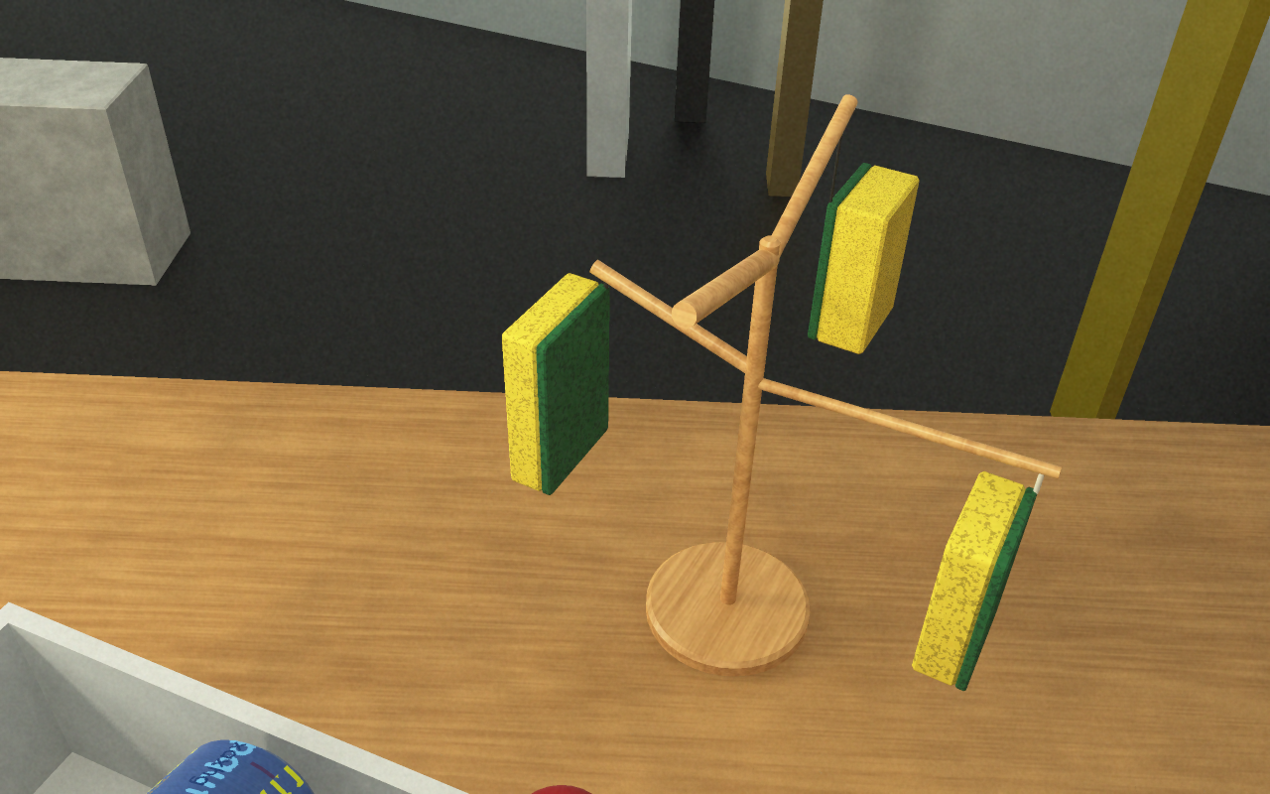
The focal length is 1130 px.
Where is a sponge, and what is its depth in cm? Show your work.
Position in the image: (557, 381)
Edges: (554, 491), (556, 284)
Apparent span = sqrt((556 - 554)^2 + (491 - 284)^2) = 207 px
True span ≈ 12.4 cm
Depth = focal length * true span / apparent span = 1130 * 12.4 / 207 = 67.7 cm
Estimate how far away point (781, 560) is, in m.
0.80
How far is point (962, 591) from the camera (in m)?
0.57
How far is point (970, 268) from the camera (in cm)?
281.5
